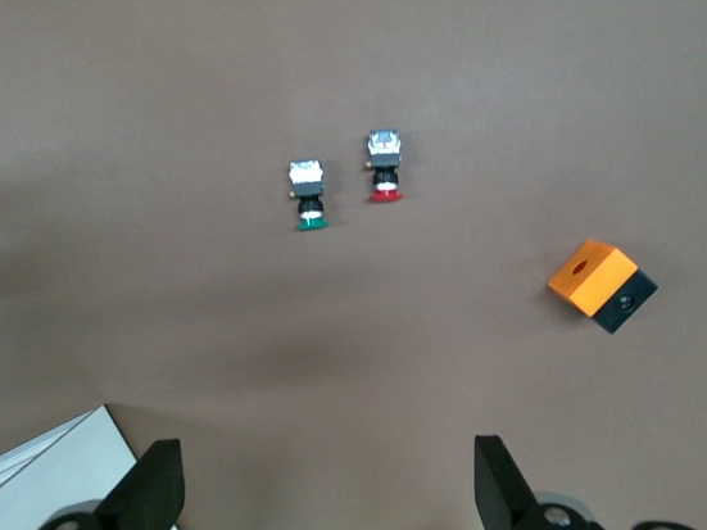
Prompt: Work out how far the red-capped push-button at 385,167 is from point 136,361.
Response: 16in

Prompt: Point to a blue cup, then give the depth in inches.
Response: no blue cup in view

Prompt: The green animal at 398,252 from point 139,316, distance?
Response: not in the image

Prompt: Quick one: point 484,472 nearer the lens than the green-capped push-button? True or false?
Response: true

